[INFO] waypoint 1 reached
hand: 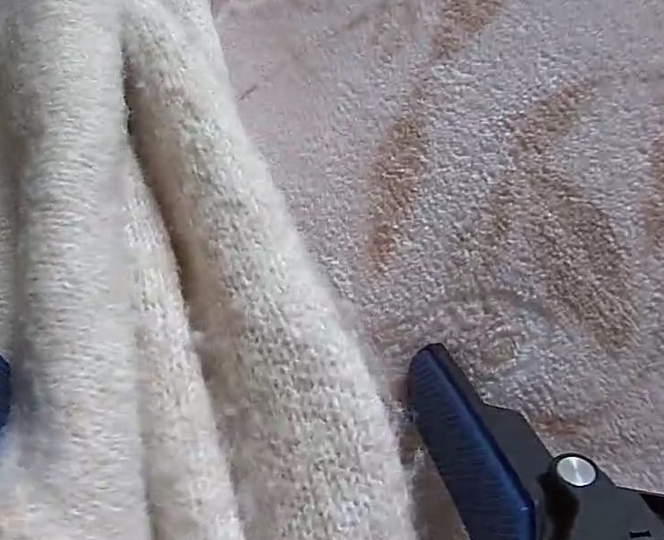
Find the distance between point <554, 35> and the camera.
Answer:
11.7 centimeters.
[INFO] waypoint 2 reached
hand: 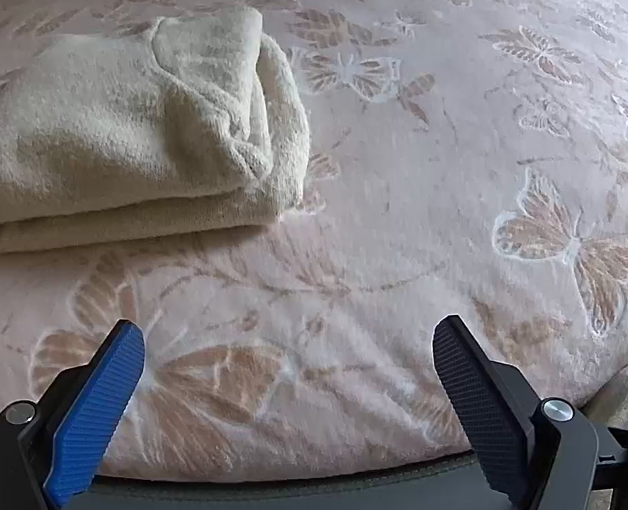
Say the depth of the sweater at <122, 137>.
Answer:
22.5 centimeters.
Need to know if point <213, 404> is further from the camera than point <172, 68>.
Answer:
No.
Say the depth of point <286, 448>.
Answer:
21.1 centimeters.
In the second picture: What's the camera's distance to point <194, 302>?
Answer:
23.7 centimeters.
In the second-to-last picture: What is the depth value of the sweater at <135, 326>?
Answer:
11.2 centimeters.
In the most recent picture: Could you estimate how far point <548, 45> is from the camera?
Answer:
45.2 centimeters.
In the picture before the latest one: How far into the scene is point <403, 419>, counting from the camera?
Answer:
11.4 centimeters.
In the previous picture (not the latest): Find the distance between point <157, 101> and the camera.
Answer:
12.3 centimeters.
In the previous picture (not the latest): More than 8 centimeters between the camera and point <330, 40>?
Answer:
Yes.
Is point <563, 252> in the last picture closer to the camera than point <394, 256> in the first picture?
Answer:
No.
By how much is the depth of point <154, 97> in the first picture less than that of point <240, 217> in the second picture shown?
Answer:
12.6 centimeters.
